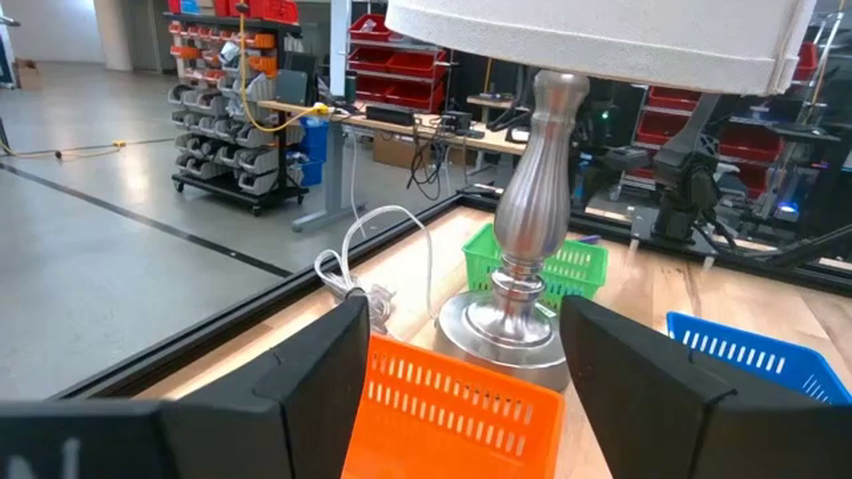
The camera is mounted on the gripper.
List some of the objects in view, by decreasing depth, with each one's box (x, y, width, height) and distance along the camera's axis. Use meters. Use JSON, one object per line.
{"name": "red storage bin", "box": [355, 77, 38, 25], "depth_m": 4.935}
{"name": "red storage bin", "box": [386, 82, 59, 31], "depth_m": 4.916}
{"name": "red storage bin", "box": [349, 48, 44, 24], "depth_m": 4.811}
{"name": "red storage bin", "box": [387, 51, 59, 28], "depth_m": 4.726}
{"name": "cardboard box", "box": [13, 59, 30, 31], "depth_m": 4.488}
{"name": "blue storage bin", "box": [300, 116, 29, 46], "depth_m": 3.084}
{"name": "gray storage bin", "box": [236, 149, 42, 25], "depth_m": 2.610}
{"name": "wooden desk", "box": [140, 208, 712, 271], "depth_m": 0.570}
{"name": "green plastic basket", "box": [463, 224, 145, 87], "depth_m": 0.531}
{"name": "silver metal table lamp", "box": [435, 71, 155, 320], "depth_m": 0.360}
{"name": "blue plastic basket", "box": [667, 313, 185, 91], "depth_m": 0.347}
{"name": "orange plastic basket", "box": [343, 335, 221, 144], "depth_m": 0.304}

